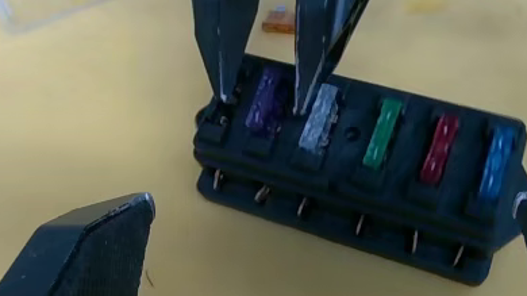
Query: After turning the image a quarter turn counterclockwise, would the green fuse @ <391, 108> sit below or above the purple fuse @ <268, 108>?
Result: above
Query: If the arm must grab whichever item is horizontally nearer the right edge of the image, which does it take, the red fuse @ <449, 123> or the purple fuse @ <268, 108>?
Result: the red fuse
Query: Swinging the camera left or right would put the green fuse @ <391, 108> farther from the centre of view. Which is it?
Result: left
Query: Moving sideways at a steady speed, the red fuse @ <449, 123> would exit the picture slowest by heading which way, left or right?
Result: left
